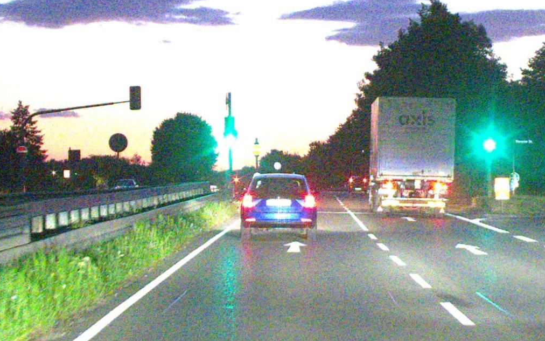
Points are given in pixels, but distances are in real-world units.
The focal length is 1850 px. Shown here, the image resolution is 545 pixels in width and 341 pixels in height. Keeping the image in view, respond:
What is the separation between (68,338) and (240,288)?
766 cm

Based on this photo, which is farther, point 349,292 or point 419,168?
point 419,168

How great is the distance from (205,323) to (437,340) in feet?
9.05

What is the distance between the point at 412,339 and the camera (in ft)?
55.8

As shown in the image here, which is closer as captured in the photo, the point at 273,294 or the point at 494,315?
the point at 494,315

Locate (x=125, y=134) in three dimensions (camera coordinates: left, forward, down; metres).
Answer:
(4.64, 58.17, -1.12)

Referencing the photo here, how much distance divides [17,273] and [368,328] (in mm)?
3546

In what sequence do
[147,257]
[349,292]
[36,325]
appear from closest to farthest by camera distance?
[36,325] < [349,292] < [147,257]

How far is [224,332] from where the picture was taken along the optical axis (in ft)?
58.3

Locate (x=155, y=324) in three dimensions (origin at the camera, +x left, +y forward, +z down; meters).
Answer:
(1.17, 18.45, 1.52)

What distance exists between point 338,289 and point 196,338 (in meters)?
7.28

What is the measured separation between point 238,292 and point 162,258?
528 centimetres

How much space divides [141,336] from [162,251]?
38.3 feet

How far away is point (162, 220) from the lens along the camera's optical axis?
1404 inches

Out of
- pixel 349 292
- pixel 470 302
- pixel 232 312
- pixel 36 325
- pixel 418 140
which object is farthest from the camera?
pixel 418 140

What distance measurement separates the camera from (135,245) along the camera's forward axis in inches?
1103

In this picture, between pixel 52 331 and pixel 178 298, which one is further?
pixel 178 298

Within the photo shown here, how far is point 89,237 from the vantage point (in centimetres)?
2414

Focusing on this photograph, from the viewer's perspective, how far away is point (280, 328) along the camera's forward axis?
1796 centimetres

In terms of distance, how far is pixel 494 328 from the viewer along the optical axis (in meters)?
18.2

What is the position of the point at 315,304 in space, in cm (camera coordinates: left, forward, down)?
(-49, 2133, 153)

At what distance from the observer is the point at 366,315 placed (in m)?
19.6

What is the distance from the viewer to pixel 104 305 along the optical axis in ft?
66.3
